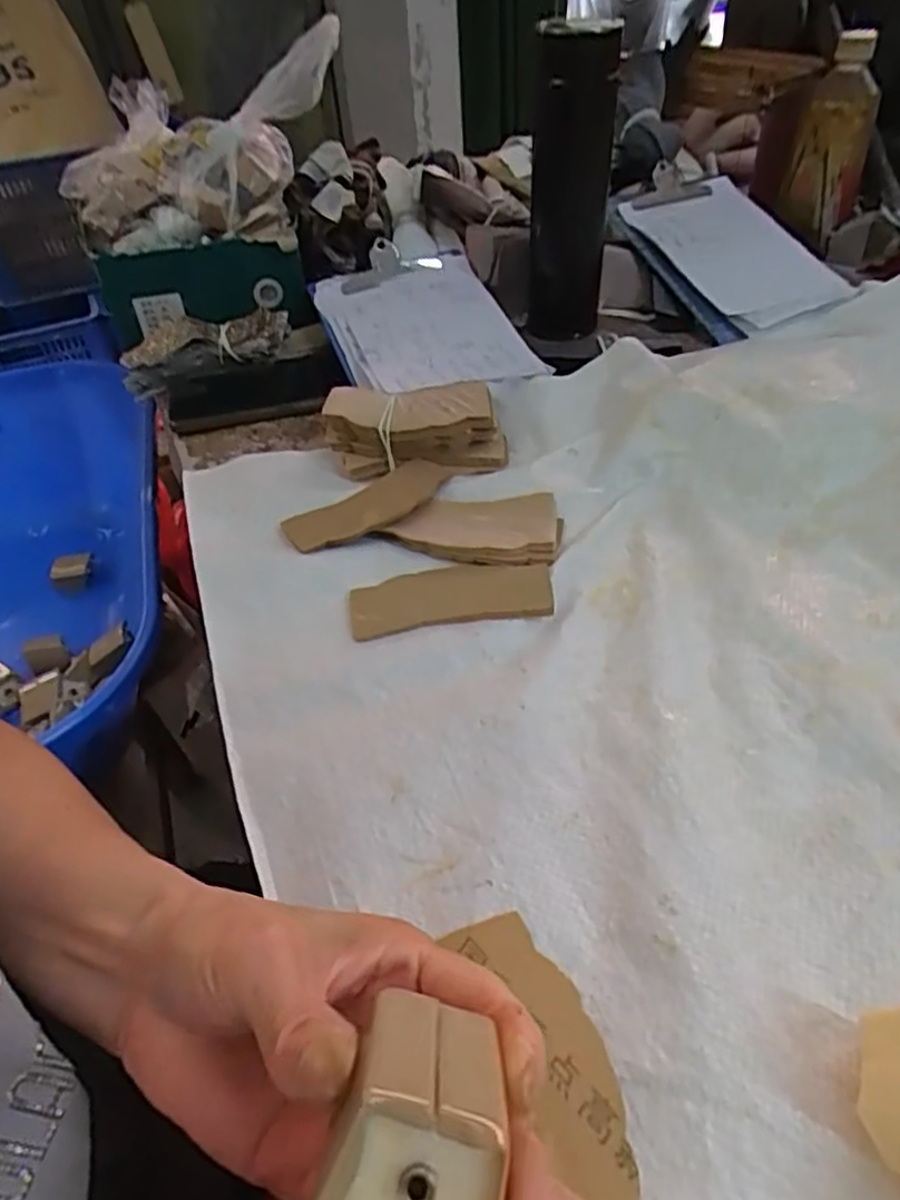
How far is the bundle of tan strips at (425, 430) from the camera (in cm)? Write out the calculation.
Edge pixels: (325, 437), (498, 426)
Actual span ≈ 12.0 cm
Apparent span = √((498 − 325)² + (437 − 426)²) = 173 px
Focal length ≈ 710 px
Distance from the camera = focal length × actual span / apparent span = 710 × 12.0 / 173 = 49.2 cm
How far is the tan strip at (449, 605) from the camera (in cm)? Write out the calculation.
Edge pixels: (347, 612), (552, 584)
Actual span ≈ 11.6 cm
Apparent span = √((552 − 347)² + (612 − 584)²) = 207 px
Distance from the camera = focal length × actual span / apparent span = 710 × 11.6 / 207 = 39.8 cm
